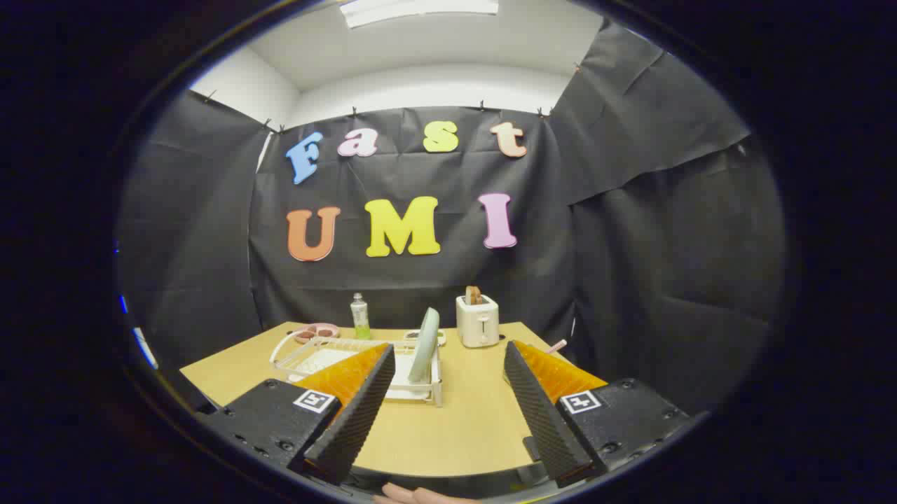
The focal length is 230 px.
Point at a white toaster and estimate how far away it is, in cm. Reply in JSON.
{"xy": [477, 320], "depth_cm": 70.8}
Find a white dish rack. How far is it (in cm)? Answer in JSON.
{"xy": [329, 357], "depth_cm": 56.1}
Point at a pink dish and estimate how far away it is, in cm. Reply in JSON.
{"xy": [317, 332], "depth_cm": 76.4}
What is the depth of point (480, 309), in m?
0.711
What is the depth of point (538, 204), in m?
1.127
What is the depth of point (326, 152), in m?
0.987
